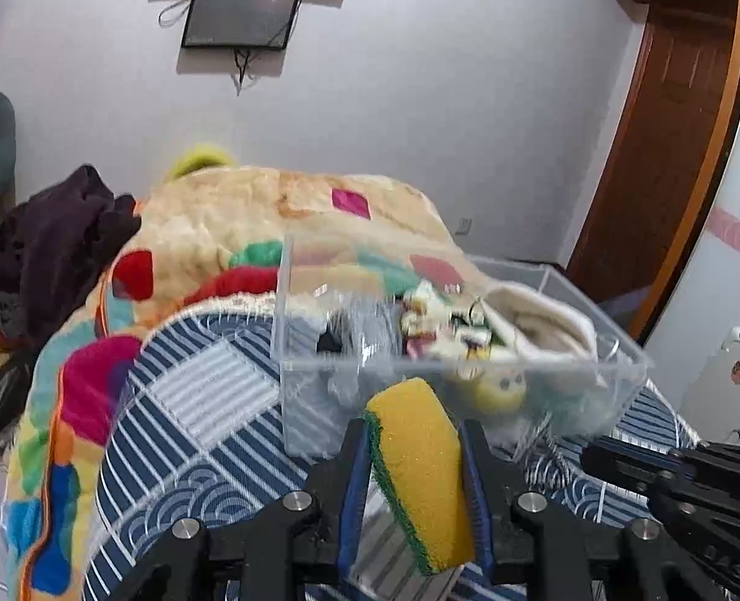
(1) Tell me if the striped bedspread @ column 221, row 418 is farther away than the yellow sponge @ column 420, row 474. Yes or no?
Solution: Yes.
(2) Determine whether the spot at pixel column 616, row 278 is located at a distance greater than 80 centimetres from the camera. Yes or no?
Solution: Yes.
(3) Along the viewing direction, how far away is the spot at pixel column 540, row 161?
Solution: 185.9 centimetres.
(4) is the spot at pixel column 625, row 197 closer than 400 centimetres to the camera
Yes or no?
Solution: Yes.
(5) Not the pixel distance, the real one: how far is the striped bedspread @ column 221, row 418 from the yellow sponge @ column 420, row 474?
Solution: 15.5 centimetres.
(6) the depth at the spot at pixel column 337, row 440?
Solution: 19.8 centimetres.
